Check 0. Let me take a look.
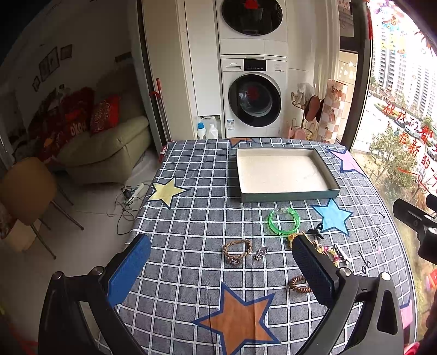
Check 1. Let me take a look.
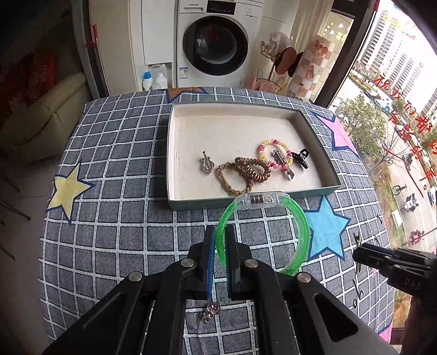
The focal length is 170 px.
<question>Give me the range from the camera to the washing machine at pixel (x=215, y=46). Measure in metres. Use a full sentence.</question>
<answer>The washing machine at pixel (x=215, y=46) sits 0.884 m from the camera.</answer>
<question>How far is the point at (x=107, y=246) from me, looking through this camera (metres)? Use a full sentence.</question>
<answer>From where the picture was taken, the point at (x=107, y=246) is about 0.191 m away.</answer>
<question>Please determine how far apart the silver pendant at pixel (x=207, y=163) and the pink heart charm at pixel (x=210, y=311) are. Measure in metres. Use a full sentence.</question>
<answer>The straight-line distance between the silver pendant at pixel (x=207, y=163) and the pink heart charm at pixel (x=210, y=311) is 0.218 m.</answer>
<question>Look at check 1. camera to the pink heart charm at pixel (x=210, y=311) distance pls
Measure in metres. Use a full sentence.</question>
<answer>The pink heart charm at pixel (x=210, y=311) is at a depth of 0.168 m.</answer>
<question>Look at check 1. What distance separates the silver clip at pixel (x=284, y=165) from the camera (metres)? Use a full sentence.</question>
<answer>The silver clip at pixel (x=284, y=165) sits 0.272 m from the camera.</answer>
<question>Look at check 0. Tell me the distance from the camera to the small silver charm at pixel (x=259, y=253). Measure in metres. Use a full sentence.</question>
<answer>The small silver charm at pixel (x=259, y=253) is at a depth of 0.326 m.</answer>
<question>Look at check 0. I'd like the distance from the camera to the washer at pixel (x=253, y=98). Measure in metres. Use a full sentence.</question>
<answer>Along the camera's viewing axis, the washer at pixel (x=253, y=98) is 1.312 m out.</answer>
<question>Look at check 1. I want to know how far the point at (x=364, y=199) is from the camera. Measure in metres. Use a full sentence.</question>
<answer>The distance from the camera to the point at (x=364, y=199) is 0.288 m.</answer>
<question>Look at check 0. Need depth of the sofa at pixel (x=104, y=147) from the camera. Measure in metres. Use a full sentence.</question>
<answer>The distance between the lens and the sofa at pixel (x=104, y=147) is 0.983 m.</answer>
